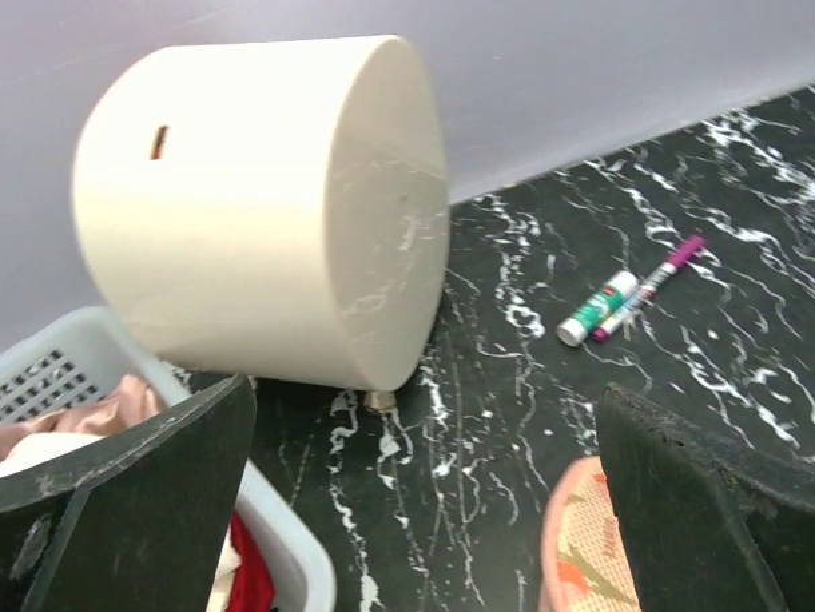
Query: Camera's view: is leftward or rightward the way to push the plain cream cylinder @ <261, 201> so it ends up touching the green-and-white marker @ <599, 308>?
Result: Rightward
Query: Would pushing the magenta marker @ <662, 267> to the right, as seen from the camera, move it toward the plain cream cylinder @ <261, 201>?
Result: No
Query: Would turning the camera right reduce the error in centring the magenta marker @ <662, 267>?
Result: Yes
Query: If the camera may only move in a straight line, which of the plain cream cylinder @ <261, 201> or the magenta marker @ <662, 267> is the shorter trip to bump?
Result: The plain cream cylinder
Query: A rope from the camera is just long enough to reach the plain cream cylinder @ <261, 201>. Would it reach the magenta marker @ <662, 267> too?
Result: No
